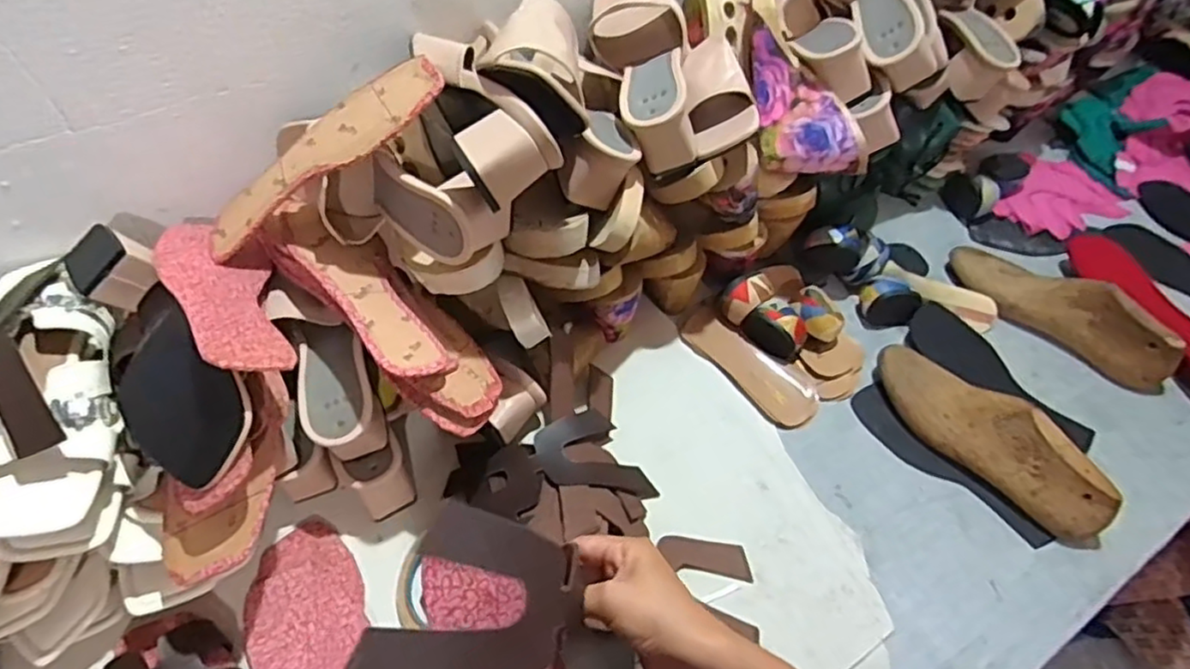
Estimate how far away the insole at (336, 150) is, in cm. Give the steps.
Edge pixels: (211, 238), (436, 68)
True span ≈ 22.2 cm
Apparent span = sqrt((436 - 211)^2 + (238 - 68)^2) = 282 px
Focal length ≈ 670 px
Distance from the camera = focal length * true span / apparent span = 670 * 22.2 / 282 = 52.7 cm
